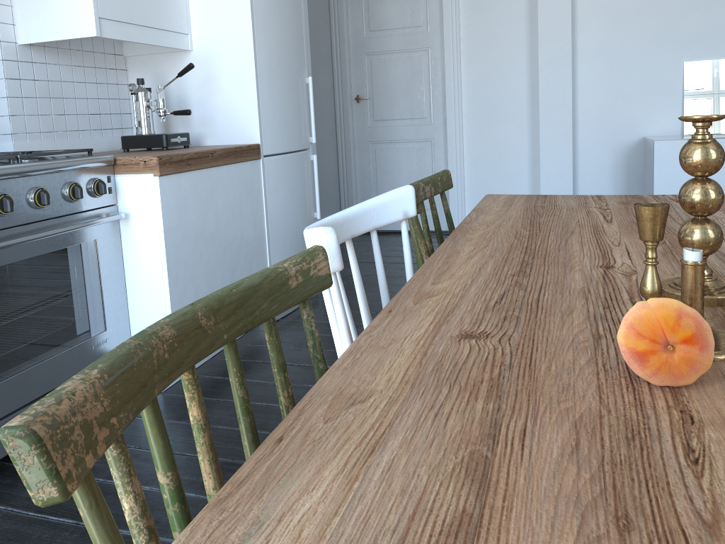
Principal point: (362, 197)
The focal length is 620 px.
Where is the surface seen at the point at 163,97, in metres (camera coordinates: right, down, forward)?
(-0.88, -0.44, 2.75)

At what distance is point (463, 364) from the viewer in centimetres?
65

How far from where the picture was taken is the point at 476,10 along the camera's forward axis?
4713 mm

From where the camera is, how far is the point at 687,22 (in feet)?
14.1

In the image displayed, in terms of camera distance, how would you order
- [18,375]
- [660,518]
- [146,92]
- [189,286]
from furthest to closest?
[146,92], [189,286], [18,375], [660,518]

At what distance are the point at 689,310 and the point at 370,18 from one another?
15.5 feet

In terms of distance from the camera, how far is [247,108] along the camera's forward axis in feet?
9.58

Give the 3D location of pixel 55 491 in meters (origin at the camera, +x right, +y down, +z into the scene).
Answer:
(-0.17, 0.16, 0.34)

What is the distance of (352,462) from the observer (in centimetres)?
48

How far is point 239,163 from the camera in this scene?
2.75 meters

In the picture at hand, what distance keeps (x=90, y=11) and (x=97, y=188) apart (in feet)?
2.33

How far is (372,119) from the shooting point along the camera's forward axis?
5.15 meters

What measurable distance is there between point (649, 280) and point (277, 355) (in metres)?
0.48

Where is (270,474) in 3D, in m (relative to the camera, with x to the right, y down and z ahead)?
(-0.07, 0.21, 0.46)

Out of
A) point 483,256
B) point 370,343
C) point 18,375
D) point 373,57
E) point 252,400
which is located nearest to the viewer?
point 370,343

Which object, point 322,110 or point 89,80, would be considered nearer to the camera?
point 89,80

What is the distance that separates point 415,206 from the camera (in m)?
1.20

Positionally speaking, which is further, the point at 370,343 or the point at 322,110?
the point at 322,110

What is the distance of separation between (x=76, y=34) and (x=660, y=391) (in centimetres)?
240

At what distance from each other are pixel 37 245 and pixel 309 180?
1702mm

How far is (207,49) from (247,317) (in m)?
2.52

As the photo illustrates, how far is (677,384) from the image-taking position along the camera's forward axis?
0.57 m

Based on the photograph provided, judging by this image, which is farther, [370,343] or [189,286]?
[189,286]
